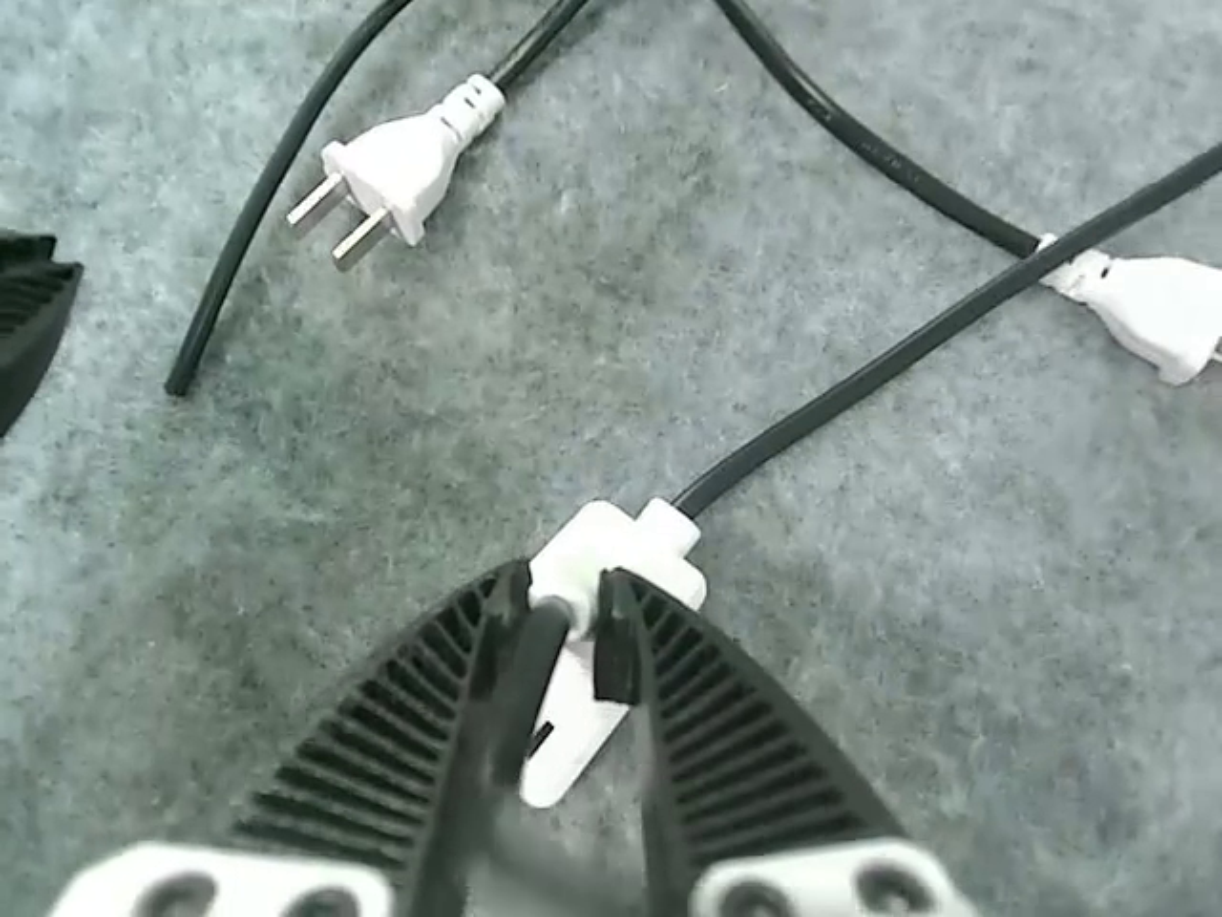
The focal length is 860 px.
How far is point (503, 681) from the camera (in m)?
0.11
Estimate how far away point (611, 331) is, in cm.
17.7
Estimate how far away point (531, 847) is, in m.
0.16
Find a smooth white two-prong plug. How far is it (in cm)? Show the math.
Pixel: (396, 167)
Edges: (356, 137), (443, 192)
Apparent span = √((443 − 356)² + (192 − 137)²) = 103 px
True span ≈ 2.0 cm
Distance from the camera = focal length × true span ÷ apparent span = 860 × 2.0 ÷ 103 = 16.7 cm
